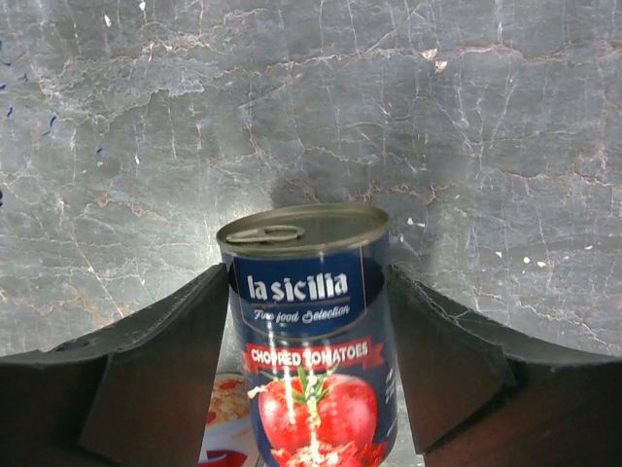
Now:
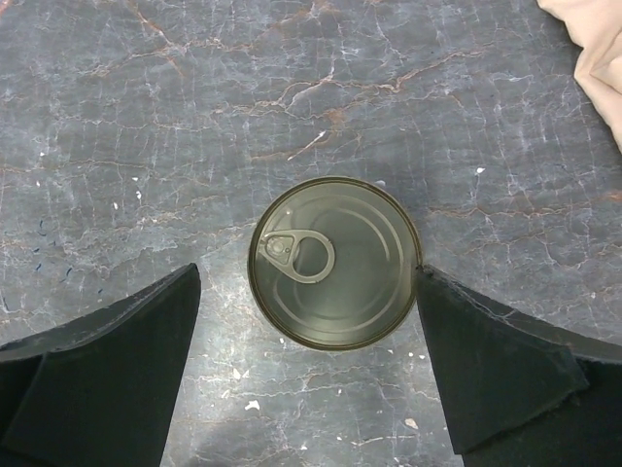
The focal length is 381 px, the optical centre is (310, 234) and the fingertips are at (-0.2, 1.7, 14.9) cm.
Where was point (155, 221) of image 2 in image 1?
[170, 48]
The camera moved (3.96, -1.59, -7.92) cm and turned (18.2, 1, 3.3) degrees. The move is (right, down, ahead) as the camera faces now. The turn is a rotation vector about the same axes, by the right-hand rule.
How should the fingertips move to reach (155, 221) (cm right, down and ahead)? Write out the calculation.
In image 1: (170, 48)
Lens distortion: small
Corrected for the turn = (170, 48) rotated by (-18.2, -1, -3.3) degrees = (169, 188)
Shift in y = 188 - 221 = -33 px
Pixels from centre = 188 - 234 = -46 px
Depth = (focal length * move down - pixels from centre * move ahead) / shift = (381 * (-1.59) - (-46) * (-7.92)) / (-33) = (-605.79 - 364.32) / (-33) = -970.11 / (-33) = 29.4 cm
Right of the camera = (x - centre x) * depth / focal length = (155 - 310) * 29.4 / 381 = -12.0 cm
Down from the camera = (y - centre y) * depth / focal length = (221 - 234) * 29.4 / 381 = -1.0 cm
Offset = (right, down, depth) - fingertips = (-12.0, -1.0, 29.4) - (-0.2, 1.7, 14.9) = (-11.8, -2.7, 14.5) cm
Would closing now pinch that exact spot? no
